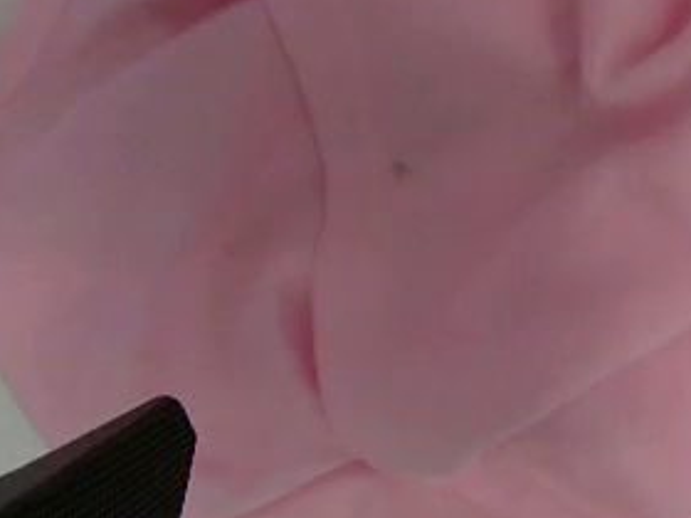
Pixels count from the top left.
[INFO] real distance the spot at 132,260 to the spot at 482,408: 10.3 cm
[INFO] the spot at 571,477 → the spot at 403,378 length: 5.5 cm
[INFO] the spot at 16,193 distance to camera: 25.6 cm
[INFO] the spot at 655,208 depth estimate: 20.0 cm
[INFO] depth reading for the spot at 132,260: 26.2 cm
[INFO] depth to the spot at 403,378: 22.4 cm
